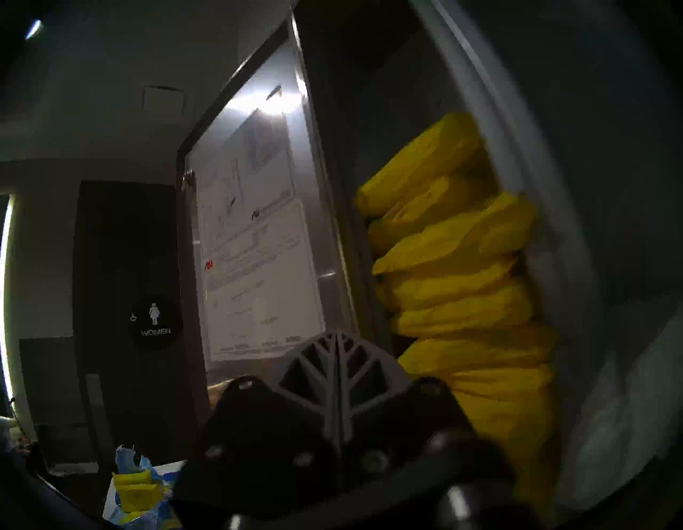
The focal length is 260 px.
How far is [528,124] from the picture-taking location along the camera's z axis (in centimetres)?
10.0

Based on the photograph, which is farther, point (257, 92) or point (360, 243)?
point (257, 92)

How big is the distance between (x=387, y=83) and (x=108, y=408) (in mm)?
1786

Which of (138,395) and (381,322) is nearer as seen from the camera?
(381,322)

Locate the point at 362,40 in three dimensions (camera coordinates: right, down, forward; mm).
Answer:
(29, -250, 259)

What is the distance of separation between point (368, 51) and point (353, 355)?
0.327 metres

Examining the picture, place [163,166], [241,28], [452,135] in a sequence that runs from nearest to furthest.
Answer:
[452,135] → [241,28] → [163,166]

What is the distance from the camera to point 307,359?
0.099m

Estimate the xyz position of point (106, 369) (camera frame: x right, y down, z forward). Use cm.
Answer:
(-122.7, 56.8, 115.9)

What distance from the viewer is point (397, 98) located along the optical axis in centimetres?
25.6

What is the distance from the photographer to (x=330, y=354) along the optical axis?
99 millimetres

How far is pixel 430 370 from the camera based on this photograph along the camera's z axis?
13.7cm

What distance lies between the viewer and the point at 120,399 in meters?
1.151

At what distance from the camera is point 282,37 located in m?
0.257

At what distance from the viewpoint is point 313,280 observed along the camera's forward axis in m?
0.216

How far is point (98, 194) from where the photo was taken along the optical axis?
138.1cm

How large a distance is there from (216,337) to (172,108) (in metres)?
1.629

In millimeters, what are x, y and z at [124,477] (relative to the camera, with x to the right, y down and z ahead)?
(-440, 443, 392)

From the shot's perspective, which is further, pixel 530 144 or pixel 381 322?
pixel 381 322

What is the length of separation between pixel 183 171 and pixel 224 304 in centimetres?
26.5

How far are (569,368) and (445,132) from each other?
124 mm

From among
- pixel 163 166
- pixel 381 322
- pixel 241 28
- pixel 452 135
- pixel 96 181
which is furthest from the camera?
pixel 163 166

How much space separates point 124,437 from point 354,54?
1.816 m
